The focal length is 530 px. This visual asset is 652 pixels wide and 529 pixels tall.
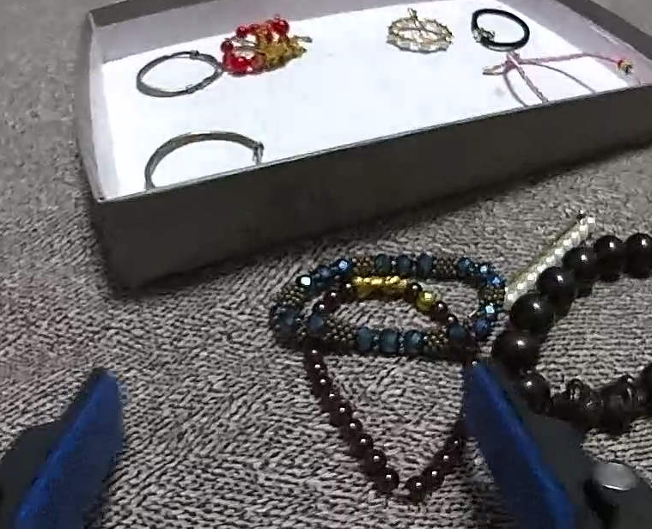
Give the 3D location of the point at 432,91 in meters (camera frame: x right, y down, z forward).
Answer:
(0.054, -0.086, 0.252)

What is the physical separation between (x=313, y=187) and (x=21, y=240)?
0.11 meters

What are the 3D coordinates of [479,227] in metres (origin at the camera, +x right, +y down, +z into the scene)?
(0.056, -0.013, 0.185)

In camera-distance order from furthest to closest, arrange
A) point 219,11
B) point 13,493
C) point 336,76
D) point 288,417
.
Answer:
point 219,11
point 336,76
point 288,417
point 13,493

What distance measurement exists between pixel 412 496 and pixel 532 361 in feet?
0.17

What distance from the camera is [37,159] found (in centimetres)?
20.8

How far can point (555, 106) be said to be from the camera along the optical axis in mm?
180

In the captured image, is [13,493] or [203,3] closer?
[13,493]

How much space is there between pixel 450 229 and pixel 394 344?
0.06 meters

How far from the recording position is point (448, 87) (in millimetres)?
254

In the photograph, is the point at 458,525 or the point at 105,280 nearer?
the point at 458,525

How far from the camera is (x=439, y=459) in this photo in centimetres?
12.2

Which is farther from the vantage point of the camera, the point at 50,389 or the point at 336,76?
the point at 336,76

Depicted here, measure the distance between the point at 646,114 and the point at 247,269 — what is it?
196 mm

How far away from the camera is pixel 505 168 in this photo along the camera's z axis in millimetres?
194

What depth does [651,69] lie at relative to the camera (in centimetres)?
25.1

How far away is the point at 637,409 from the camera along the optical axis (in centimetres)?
12.3

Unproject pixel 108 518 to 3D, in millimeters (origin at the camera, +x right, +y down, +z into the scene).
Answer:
(-49, 60, 106)

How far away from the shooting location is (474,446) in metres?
0.12

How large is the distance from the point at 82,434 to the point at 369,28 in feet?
0.94

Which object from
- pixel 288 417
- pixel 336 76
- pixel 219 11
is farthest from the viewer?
pixel 219 11

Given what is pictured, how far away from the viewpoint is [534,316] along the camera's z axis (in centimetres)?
15.0

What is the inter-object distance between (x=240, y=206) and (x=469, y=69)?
17.7 centimetres
